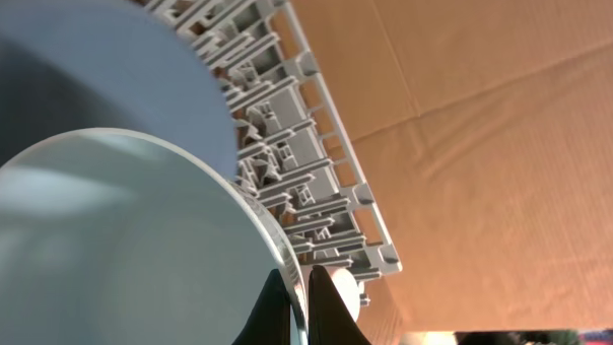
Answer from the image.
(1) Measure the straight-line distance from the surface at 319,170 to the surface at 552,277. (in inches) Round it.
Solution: 16
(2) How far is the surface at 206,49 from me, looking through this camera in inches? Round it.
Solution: 15
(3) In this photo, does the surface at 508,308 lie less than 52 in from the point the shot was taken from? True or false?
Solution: True.
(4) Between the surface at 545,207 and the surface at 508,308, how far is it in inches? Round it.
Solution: 8
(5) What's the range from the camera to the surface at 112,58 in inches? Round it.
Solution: 8
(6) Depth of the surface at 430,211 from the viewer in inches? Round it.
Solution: 22
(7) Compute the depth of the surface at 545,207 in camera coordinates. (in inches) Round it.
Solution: 19
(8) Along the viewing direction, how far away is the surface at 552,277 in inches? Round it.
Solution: 20
